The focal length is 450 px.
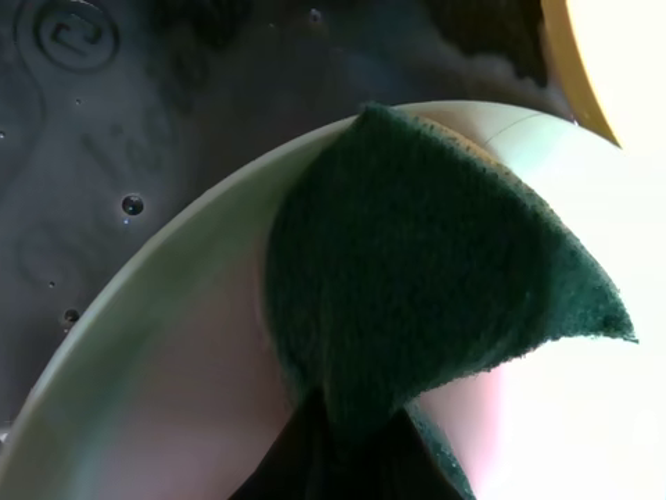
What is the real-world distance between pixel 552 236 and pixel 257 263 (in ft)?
0.19

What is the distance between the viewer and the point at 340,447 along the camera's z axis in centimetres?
7.7

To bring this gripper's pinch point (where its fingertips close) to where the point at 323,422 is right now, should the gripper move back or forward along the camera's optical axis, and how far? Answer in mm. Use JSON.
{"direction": "back", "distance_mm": 19}

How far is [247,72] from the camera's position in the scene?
0.09m

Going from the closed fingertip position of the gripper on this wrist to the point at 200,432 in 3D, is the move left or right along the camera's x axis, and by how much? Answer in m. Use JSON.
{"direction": "left", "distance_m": 0.030}

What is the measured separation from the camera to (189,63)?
8.8cm

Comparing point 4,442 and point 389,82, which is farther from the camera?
point 389,82

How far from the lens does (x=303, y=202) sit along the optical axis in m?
0.09

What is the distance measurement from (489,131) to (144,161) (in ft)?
0.23

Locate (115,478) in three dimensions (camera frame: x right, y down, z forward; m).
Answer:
(-0.043, 0.046, 0.091)

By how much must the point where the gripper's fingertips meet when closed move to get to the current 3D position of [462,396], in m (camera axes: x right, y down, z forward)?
(0.031, 0.003, 0.018)

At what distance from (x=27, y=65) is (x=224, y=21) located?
0.04 m

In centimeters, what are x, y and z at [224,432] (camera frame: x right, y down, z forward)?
(-2.3, 4.0, 9.8)

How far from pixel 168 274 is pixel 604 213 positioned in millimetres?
99

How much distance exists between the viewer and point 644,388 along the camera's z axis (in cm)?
11.9

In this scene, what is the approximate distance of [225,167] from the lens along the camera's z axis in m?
0.09

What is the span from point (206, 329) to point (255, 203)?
0.03 meters

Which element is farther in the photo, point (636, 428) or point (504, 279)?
point (636, 428)

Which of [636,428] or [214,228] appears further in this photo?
[636,428]

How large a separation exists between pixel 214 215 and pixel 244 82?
2.8 cm

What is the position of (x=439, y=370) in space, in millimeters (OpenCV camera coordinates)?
(19, 22, 81)

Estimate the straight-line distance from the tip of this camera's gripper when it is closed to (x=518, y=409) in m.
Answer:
0.05

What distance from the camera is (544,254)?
7.8 cm

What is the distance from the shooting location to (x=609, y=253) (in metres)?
0.11

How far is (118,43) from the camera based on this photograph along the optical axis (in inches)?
3.30
